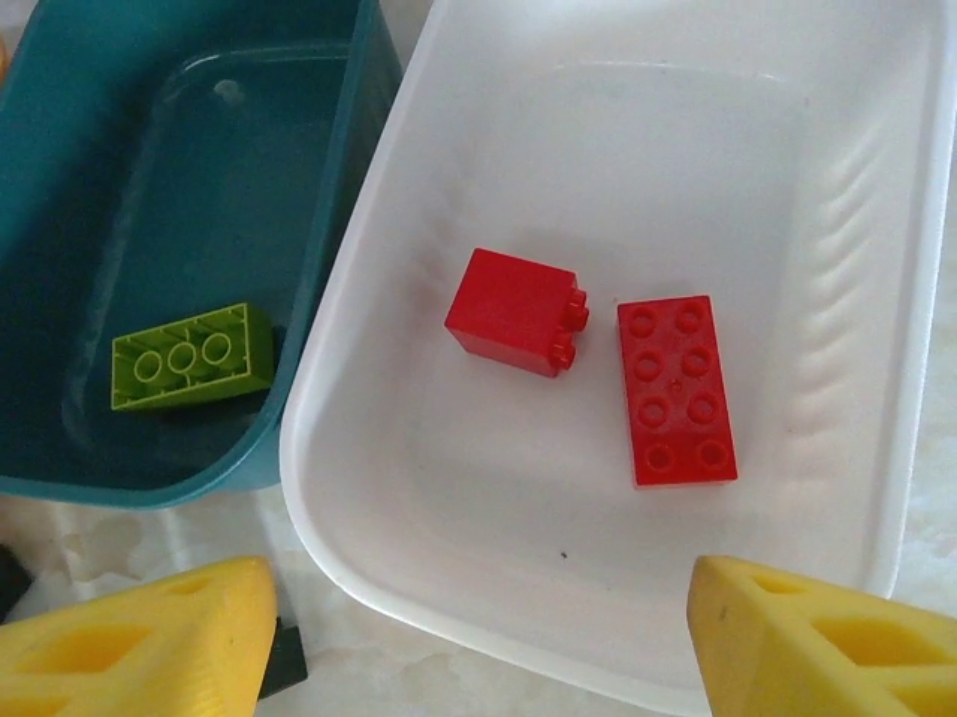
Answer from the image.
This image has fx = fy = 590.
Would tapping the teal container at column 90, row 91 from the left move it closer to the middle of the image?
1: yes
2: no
1
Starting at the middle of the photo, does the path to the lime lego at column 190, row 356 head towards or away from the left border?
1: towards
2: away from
1
